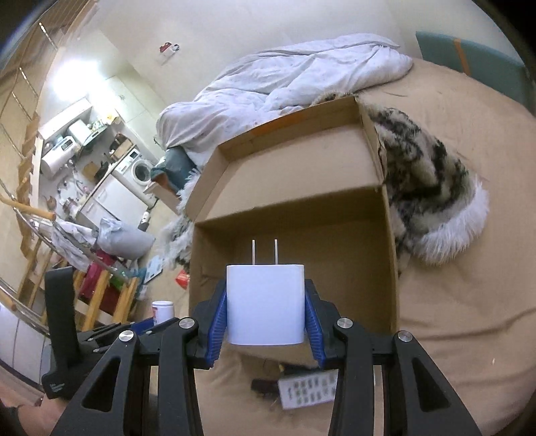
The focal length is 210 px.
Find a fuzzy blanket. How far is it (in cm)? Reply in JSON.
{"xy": [438, 202], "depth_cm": 24.3}
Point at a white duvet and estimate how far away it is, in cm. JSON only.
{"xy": [267, 85], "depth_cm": 96.5}
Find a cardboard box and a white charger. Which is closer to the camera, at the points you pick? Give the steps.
Cardboard box: pixel (300, 179), depth ≈ 25.8 cm
White charger: pixel (265, 295), depth ≈ 9.9 cm
Depths: 9.9 < 25.8
Closer to the camera: white charger
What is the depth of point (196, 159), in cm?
62.0
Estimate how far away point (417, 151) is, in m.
0.22
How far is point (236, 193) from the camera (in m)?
0.32
